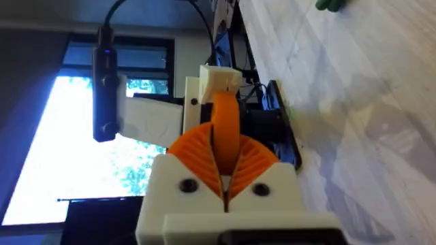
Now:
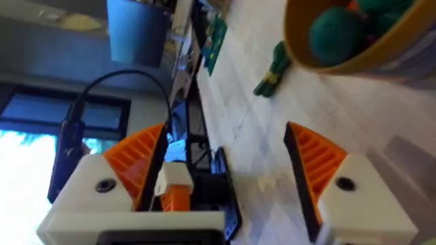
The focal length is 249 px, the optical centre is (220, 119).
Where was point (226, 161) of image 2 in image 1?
[279, 96]
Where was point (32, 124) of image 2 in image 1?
[90, 69]
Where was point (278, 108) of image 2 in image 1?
[349, 24]
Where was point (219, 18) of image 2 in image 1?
out of view
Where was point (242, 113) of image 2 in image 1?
[298, 38]
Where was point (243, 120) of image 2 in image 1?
[300, 46]
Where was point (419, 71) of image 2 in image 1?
out of view
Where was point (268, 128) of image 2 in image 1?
[334, 53]
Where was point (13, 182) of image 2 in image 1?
[86, 122]
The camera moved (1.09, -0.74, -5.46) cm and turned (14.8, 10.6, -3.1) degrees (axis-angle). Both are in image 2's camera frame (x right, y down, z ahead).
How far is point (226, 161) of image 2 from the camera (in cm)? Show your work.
Same point in image 1: (279, 96)
Lens distortion: small
With the camera's turn undone = (279, 96) rotated by (-14.8, -10.6, 3.1) degrees = (231, 163)
Parallax in x = 231 − 226 = 5 px, too small to triangulate
Estimated depth ≈ 59.1 cm
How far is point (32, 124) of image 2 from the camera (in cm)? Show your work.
Same point in image 1: (90, 69)
Lens distortion: small
With the camera's turn undone = (90, 69) rotated by (-14.8, -10.6, 3.1) degrees = (30, 123)
Parallax in x = 30 − 32 = -2 px, too small to triangulate
Estimated depth ≈ 328.6 cm
